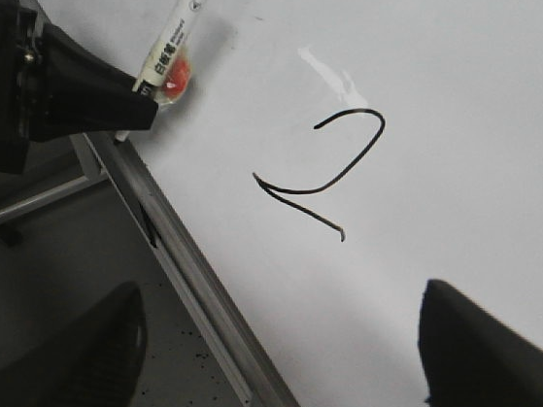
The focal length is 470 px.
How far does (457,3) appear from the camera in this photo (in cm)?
24.6

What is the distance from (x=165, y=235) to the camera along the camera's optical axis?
347 mm

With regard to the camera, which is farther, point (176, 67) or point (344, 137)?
point (176, 67)

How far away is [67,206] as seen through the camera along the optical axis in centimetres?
136.0

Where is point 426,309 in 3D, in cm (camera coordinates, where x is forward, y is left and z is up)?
(10.9, -3.5, -2.4)

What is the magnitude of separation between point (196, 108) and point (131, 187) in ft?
0.273

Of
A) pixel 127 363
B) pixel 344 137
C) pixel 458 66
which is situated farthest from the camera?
pixel 344 137

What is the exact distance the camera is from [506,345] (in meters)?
0.083

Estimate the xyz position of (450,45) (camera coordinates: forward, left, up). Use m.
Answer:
(0.246, -0.094, 0.084)

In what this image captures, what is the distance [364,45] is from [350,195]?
8.9cm

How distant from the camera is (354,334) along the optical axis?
0.266 m

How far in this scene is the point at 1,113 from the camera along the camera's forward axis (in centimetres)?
24.3

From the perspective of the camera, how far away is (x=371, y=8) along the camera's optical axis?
0.273m

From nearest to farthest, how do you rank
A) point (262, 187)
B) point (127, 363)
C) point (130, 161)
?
point (127, 363) → point (262, 187) → point (130, 161)

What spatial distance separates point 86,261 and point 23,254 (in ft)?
0.533

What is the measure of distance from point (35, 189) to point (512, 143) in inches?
52.07

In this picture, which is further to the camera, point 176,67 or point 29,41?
point 176,67

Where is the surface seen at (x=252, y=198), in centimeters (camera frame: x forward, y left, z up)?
(31.0, 1.3, 0.3)

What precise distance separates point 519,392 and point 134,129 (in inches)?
11.14

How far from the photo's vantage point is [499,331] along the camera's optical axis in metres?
0.088

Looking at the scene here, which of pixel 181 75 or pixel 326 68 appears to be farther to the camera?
pixel 181 75

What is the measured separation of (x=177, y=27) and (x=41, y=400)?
0.263m

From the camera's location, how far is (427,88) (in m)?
0.251
